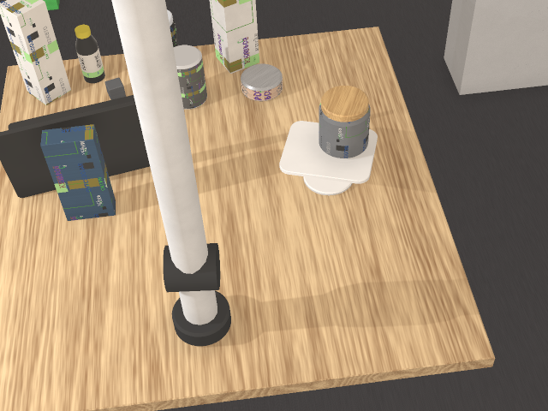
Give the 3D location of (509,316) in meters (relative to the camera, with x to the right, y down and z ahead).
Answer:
(0.630, 0.296, 2.136)

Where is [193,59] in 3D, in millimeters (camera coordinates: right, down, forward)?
(-157, -283, 1548)

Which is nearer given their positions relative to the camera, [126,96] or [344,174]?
[344,174]

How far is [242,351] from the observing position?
1.24m

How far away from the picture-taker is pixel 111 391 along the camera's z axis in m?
1.20

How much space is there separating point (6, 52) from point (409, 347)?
2.28m

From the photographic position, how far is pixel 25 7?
4.919ft

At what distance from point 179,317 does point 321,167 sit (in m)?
0.36

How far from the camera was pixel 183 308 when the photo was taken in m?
1.22

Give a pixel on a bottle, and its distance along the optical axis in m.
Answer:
(88, 55), 1.631 m

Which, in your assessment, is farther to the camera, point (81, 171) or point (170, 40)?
point (81, 171)

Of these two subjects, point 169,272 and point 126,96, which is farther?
point 126,96

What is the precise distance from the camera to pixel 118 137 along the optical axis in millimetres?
1407

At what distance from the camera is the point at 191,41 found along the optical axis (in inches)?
117.89

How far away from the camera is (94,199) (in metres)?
1.40

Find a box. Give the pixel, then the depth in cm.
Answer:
(79, 171), 134.3 cm

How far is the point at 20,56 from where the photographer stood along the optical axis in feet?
5.18

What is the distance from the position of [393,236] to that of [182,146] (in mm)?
544

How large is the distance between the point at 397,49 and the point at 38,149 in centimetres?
183.0
